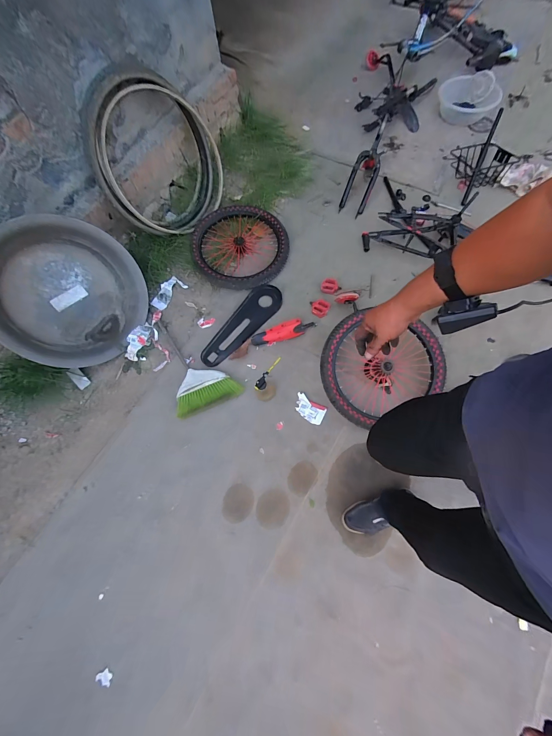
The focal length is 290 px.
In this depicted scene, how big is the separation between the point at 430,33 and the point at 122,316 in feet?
7.819

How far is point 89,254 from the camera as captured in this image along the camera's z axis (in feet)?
4.172

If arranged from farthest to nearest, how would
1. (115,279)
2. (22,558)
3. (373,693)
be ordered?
(115,279)
(22,558)
(373,693)

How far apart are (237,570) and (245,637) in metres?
0.184

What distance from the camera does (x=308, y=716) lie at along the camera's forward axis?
847 mm

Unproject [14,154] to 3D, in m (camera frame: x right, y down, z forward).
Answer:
(-0.926, -0.755, 1.012)

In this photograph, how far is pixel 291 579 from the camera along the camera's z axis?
0.990 metres

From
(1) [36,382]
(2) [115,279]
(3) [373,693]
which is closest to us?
(3) [373,693]

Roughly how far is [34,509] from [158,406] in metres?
0.578

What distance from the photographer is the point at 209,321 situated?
1360 mm

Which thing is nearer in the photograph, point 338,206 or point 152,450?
point 152,450

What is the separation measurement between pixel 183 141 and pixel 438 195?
136.9 centimetres

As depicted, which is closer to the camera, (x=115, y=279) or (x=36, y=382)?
(x=36, y=382)

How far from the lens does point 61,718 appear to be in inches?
33.07

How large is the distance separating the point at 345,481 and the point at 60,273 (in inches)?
57.77

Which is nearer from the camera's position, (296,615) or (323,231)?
(296,615)

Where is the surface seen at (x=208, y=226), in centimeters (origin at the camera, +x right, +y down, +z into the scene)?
(-34.4, -72.6, 146.6)

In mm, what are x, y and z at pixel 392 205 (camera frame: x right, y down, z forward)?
(609, -853, 1499)

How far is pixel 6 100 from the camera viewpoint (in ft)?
3.090

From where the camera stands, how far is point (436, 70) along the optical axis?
1653 millimetres

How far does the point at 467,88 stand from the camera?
5.272ft

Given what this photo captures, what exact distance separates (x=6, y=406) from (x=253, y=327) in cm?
111.4

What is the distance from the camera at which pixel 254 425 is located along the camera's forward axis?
115.8 centimetres
